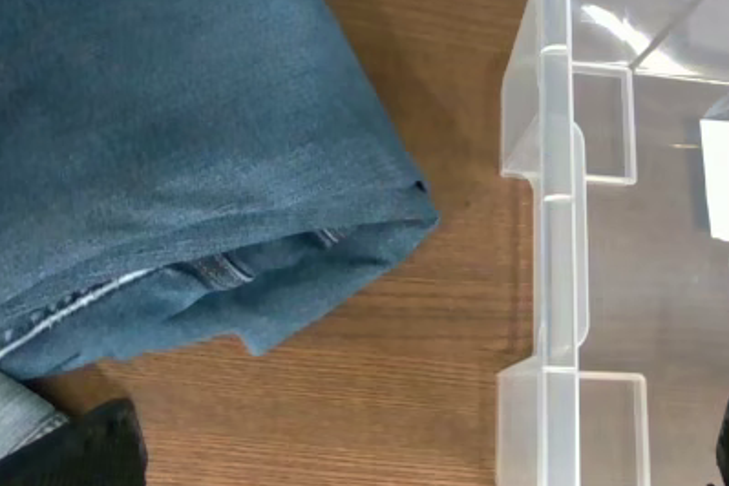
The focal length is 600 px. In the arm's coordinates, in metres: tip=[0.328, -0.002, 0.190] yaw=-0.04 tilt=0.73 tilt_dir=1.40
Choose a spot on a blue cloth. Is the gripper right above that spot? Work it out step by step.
Blue cloth: at (172, 192)
Going straight down, the gripper lands at: (385, 398)
Offset right in the image ≈ -0.090 m
Offset up in the image ≈ 0.079 m
Image right, in the arm's axes = (cos(yaw), sin(yaw)) = (cos(-0.04), sin(-0.04)) = (0.999, -0.040)
Image up, in the arm's axes = (-sin(yaw), cos(yaw)) = (0.040, 0.999)
Move = offset right * image right + offset up * image up = -0.090 * (0.999, -0.040) + 0.079 * (0.040, 0.999) = (-0.087, 0.083) m
Target = tip + move = (0.328, -0.002) + (-0.087, 0.083) = (0.241, 0.081) m
Length of the move = sqrt((-0.087)^2 + 0.083^2) = 0.120 m
Lined up (within 0.02 m)? 0.120 >= 0.02, so no
